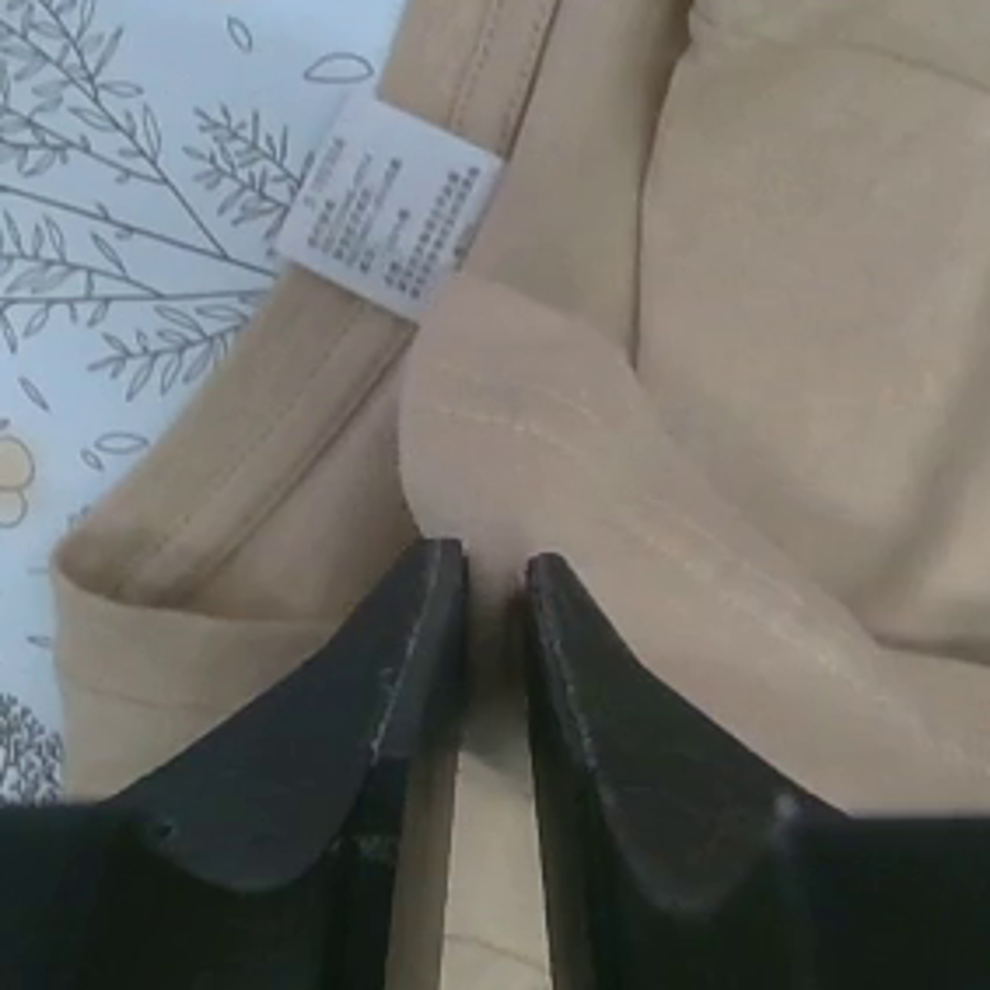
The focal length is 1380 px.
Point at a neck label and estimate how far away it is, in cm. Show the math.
Pixel: (393, 211)
Opposite edges: (347, 292), (430, 122)
Apparent size = sqrt((430 - 347)**2 + (292 - 122)**2) = 189 px
Actual size ~ 3.1 cm
Depth = focal length * actual size / apparent size = 1380 * 3.1 / 189 = 22.6 cm
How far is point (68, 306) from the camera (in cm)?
24.3
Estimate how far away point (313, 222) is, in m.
0.226
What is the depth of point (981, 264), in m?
0.227
